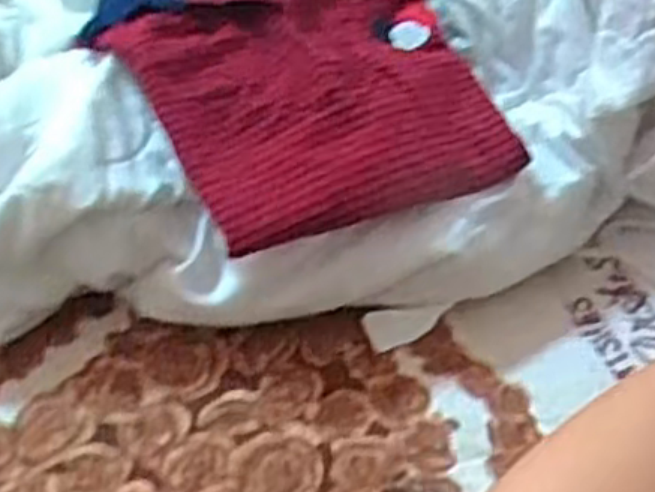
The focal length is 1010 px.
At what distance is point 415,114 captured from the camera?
658 mm

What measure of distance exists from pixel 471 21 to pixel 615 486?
443mm

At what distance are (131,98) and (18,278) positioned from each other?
13.3 cm

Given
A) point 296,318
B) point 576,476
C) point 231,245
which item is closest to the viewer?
point 576,476

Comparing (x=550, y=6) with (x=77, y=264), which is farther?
(x=550, y=6)

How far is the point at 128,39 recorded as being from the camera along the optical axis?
0.61 m

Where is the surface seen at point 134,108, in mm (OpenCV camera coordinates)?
(-119, -85, 620)

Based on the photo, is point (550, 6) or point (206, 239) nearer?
point (206, 239)

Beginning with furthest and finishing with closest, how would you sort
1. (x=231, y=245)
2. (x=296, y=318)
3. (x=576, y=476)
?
(x=296, y=318)
(x=231, y=245)
(x=576, y=476)

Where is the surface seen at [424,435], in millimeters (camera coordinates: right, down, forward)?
(60, 117, 625)

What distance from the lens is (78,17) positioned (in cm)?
72.1

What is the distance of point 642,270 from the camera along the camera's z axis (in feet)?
2.46

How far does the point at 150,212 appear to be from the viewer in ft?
2.04

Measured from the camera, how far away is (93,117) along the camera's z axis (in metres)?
0.61

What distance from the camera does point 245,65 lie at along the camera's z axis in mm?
620

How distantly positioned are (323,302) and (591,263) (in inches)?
8.33

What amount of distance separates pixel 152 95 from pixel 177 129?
0.03 metres

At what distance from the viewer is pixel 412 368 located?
2.154 feet

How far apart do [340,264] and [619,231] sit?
0.722 feet

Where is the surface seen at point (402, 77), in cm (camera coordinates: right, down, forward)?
(4.9, -11.1, 66.6)

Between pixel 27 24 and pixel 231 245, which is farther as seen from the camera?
pixel 27 24

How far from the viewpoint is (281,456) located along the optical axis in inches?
24.01

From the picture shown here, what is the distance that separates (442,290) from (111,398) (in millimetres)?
226
